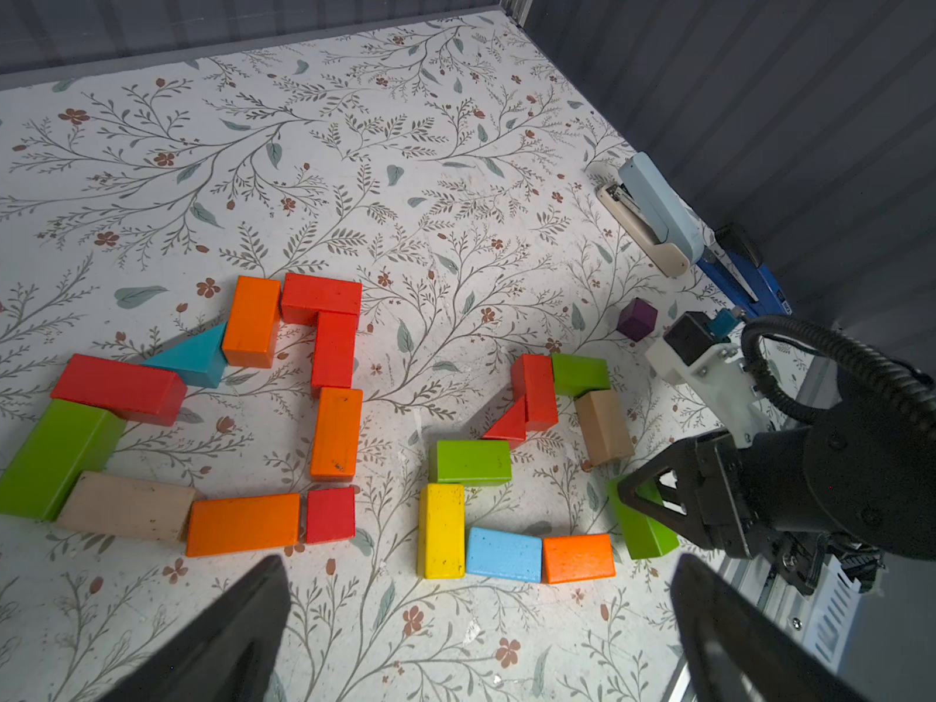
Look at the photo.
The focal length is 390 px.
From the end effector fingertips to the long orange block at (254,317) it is twenty-seven centimetres.
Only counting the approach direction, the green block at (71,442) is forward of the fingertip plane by twelve centimetres.
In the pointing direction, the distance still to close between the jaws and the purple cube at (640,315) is thirty-four centimetres.
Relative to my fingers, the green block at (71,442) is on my left.
